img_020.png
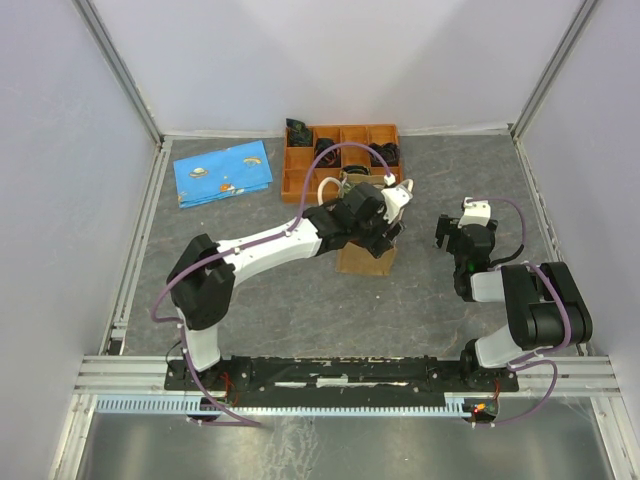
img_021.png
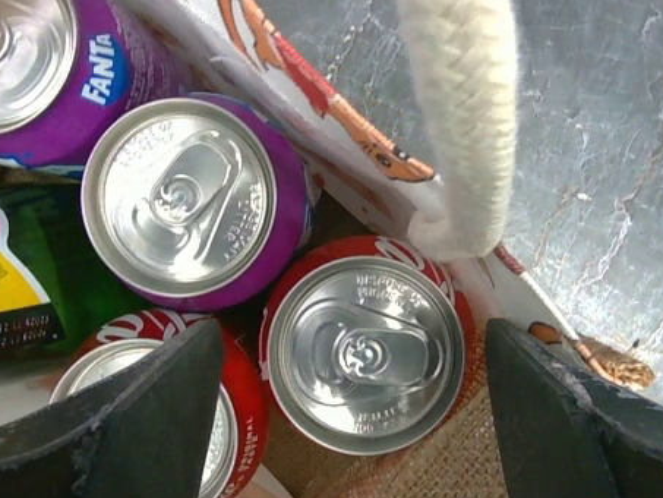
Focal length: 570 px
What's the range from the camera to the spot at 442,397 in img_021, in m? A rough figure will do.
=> 0.15
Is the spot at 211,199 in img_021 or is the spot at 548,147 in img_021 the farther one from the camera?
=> spot at 548,147 in img_021
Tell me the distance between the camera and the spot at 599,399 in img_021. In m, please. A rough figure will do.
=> 0.09
